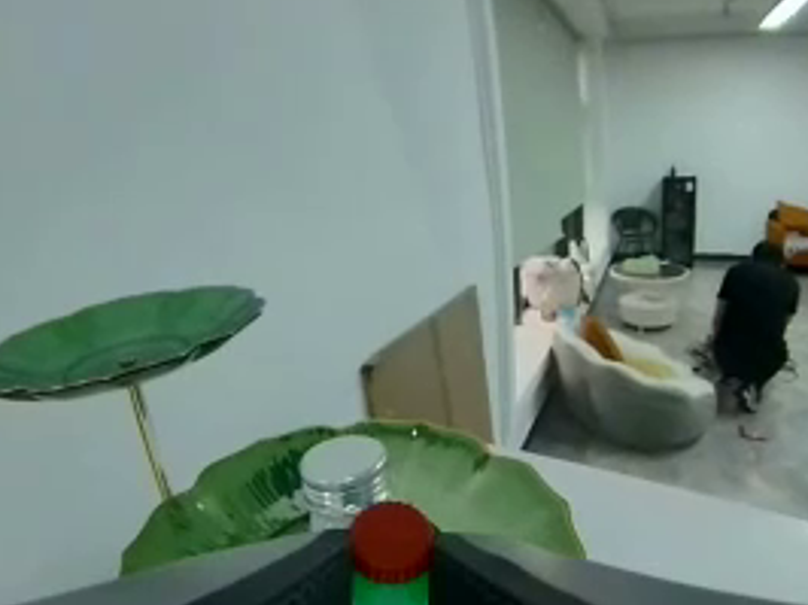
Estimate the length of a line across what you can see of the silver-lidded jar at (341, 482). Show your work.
Real span ≈ 3.3 cm
Edges: (297, 487), (388, 478)
Span in pixels = sqrt((388 - 297)^2 + (487 - 478)^2) = 91 px
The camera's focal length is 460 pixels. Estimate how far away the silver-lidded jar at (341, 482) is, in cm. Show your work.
Distance = focal length * real span / span in pixels = 460 * 3.3 / 91 = 16.7 cm
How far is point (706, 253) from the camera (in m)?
4.92
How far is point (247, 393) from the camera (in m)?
0.67
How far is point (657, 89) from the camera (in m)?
4.66
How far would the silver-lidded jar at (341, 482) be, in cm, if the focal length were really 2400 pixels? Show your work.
Distance = focal length * real span / span in pixels = 2400 * 3.3 / 91 = 87.0 cm
